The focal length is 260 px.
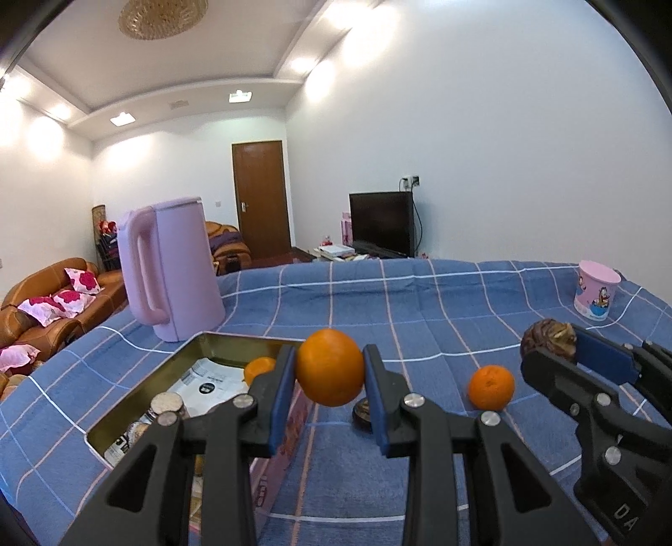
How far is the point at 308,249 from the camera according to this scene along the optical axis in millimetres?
3898

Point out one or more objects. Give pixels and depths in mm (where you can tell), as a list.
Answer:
- blue checked tablecloth (378, 303): 398 mm
- closed wooden door (261, 199): 4036 mm
- pink cartoon cup (596, 289)
- orange (330, 366): 104 mm
- lilac electric kettle (167, 269): 314 mm
- dark television (380, 222): 1840 mm

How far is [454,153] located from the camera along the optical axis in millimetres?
1228

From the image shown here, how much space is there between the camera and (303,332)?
0.357 metres

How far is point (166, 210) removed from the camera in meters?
0.295

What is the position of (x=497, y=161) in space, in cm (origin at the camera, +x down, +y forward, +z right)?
(-64.1, 99.0, 86.4)

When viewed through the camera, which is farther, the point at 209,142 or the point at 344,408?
the point at 209,142

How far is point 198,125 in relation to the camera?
3226mm

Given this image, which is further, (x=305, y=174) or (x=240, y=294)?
(x=305, y=174)

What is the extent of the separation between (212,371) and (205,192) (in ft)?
13.556

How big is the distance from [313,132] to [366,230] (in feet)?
5.976

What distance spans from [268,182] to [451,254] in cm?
348.9

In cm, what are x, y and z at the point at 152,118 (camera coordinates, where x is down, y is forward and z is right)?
(-271.6, 272.4, -284.5)

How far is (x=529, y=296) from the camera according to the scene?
35.9cm

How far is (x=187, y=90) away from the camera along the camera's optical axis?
2.325m

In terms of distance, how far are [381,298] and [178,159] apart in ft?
14.155

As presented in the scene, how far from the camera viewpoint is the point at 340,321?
37.4cm
